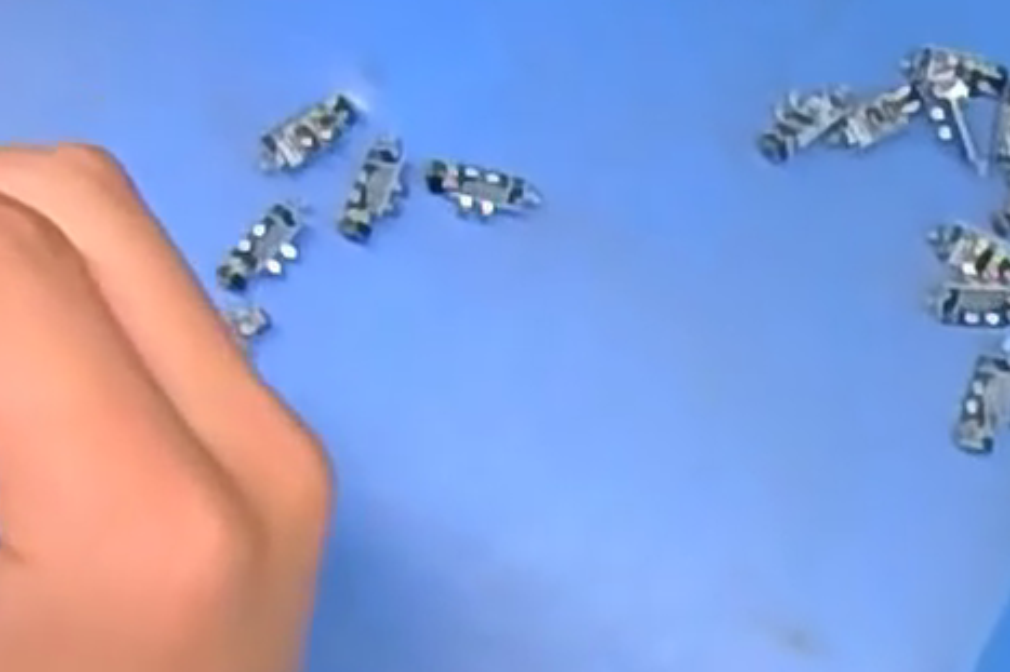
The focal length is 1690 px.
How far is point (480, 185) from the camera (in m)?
0.407
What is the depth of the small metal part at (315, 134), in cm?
41.2
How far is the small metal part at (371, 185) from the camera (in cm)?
40.7
